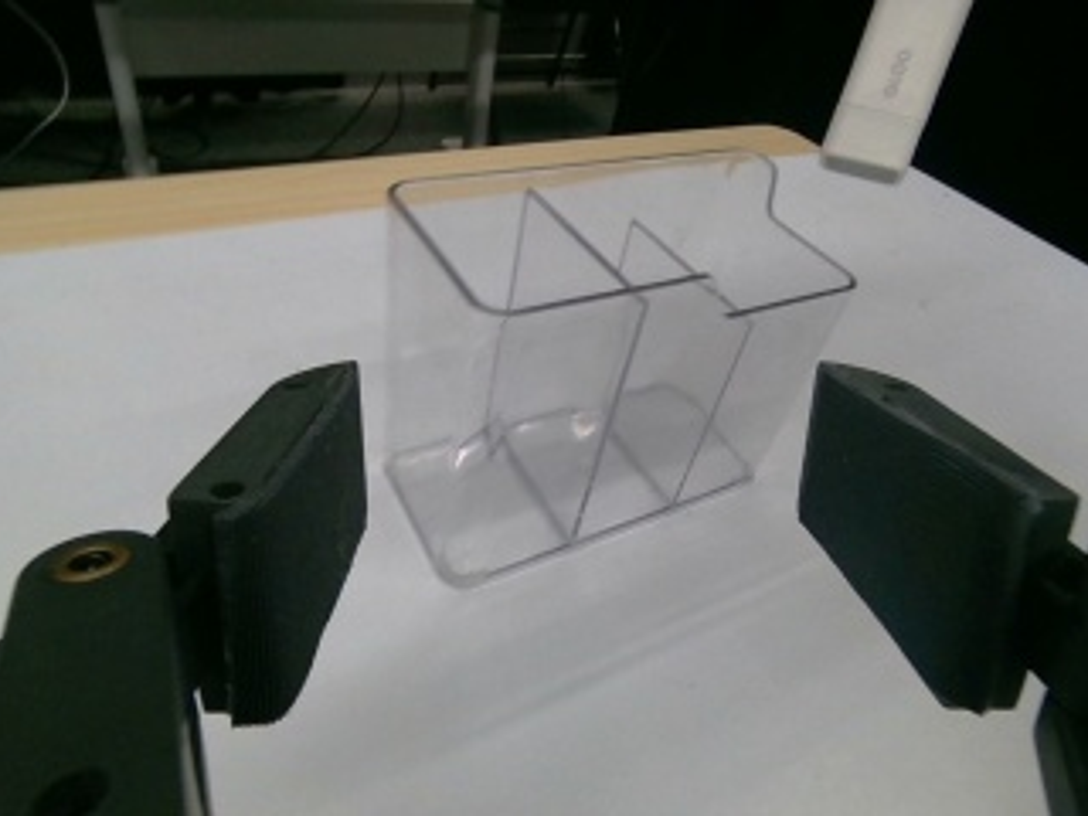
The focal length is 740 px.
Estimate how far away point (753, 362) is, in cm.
21.6
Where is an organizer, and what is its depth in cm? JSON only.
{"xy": [613, 307], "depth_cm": 17.0}
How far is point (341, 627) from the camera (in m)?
0.207
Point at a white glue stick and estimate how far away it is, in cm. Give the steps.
Location: (858, 154)
Endpoints: (855, 66), (934, 96)
Size in the image = sqrt((934 - 855)^2 + (96 - 66)^2) = 85 px
Physical size: about 1.9 cm
Depth = focal length * physical size / size in the image = 740 * 1.9 / 85 = 16.5 cm
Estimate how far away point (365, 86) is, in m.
2.009
